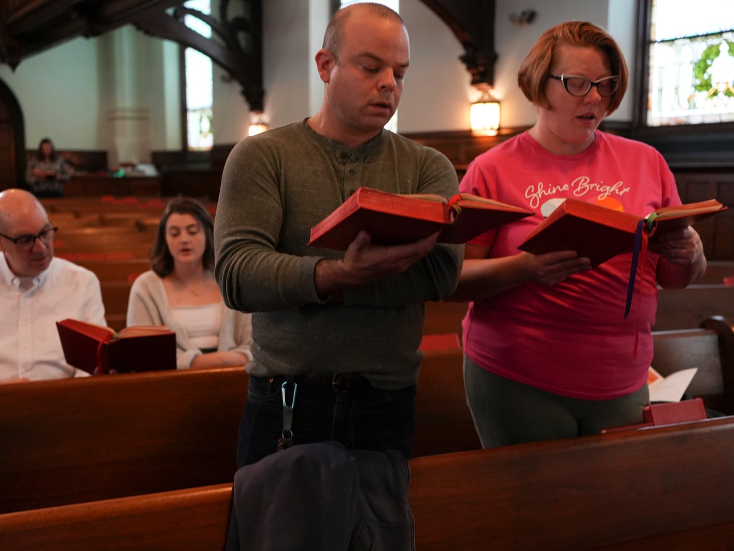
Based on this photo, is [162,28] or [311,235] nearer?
[311,235]

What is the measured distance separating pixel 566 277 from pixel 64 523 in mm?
982

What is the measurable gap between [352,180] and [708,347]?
1970 mm

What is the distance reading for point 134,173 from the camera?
12.9 m

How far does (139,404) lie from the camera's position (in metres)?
1.96

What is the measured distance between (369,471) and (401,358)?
0.19 m

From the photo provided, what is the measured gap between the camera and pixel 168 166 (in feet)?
43.8

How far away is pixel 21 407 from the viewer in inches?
72.4

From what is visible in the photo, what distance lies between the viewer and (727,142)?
607 cm

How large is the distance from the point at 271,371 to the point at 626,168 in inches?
35.3

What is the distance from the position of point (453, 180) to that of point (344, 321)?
33 centimetres

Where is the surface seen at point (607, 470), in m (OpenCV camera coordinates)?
(0.49, 0.40, 1.45)

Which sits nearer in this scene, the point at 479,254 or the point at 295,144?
the point at 295,144

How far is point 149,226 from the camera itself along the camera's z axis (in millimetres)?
5958

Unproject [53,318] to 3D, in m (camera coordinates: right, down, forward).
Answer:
(-1.15, 0.16, 2.61)

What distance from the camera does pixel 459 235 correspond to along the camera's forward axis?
1.15m

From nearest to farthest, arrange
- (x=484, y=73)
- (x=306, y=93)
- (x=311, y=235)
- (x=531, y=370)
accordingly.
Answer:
1. (x=311, y=235)
2. (x=531, y=370)
3. (x=484, y=73)
4. (x=306, y=93)

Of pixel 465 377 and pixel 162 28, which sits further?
pixel 162 28

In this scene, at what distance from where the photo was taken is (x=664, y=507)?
58.8 inches

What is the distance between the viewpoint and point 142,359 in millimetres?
2074

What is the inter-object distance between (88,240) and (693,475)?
4.66m

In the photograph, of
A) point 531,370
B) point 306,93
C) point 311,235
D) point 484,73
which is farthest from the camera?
point 306,93

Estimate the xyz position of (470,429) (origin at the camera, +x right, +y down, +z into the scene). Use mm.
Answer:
(345, 516, 2382)
